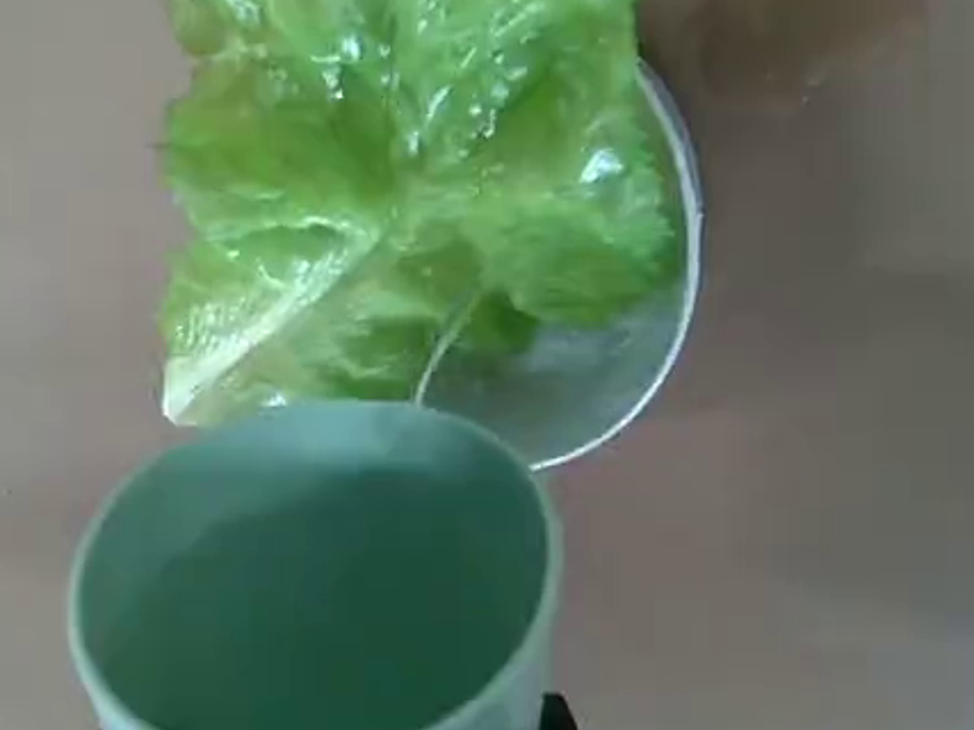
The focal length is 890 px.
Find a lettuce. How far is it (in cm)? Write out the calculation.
Location: (395, 135)
Edge pixels: (163, 165), (680, 165)
Span in pixels = 680 − 163 = 517 px
True span ≈ 11.0 cm
Distance from the camera = focal length × true span ÷ span in pixels = 890 × 11.0 ÷ 517 = 18.9 cm
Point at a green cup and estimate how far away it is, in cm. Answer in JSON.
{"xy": [313, 662], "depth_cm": 16.2}
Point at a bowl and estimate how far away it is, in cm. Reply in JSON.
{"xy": [601, 366], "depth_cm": 20.3}
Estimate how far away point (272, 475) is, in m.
0.147
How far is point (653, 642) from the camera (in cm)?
28.0
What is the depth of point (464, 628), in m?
0.149
